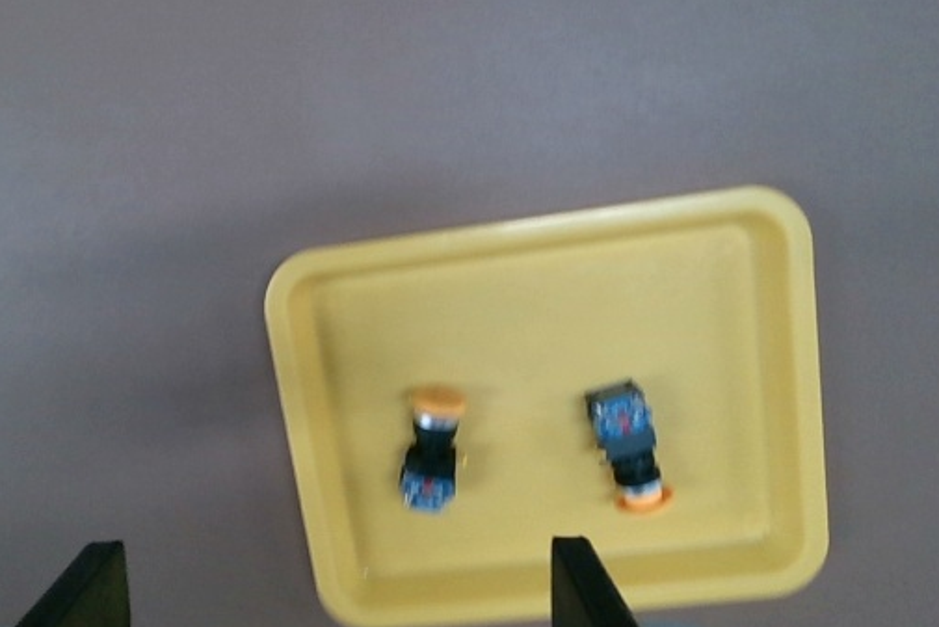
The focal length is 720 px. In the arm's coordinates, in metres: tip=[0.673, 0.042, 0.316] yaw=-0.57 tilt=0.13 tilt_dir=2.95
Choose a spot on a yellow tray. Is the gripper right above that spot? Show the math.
Yellow tray: pixel (683, 294)
Going straight down, the gripper lands at: (422, 302)
Error right in the picture ~ 0.167 m
Error up in the picture ~ 0.006 m
Picture right, in the arm's axes = (cos(yaw), sin(yaw)) = (cos(-0.57), sin(-0.57)) = (0.842, -0.540)
Picture up, in the arm's axes = (-sin(yaw), cos(yaw)) = (0.540, 0.842)
Move = error right * picture right + error up * picture up = 0.167 * (0.842, -0.540) + 0.006 * (0.540, 0.842) = (0.144, -0.085) m
Goal = tip + move = (0.673, 0.042) + (0.144, -0.085) = (0.817, -0.043) m
Distance to move = sqrt(0.144**2 + (-0.085)**2) = 0.167 m
Lined up (within 0.02 m)? 0.167 >= 0.02, so no
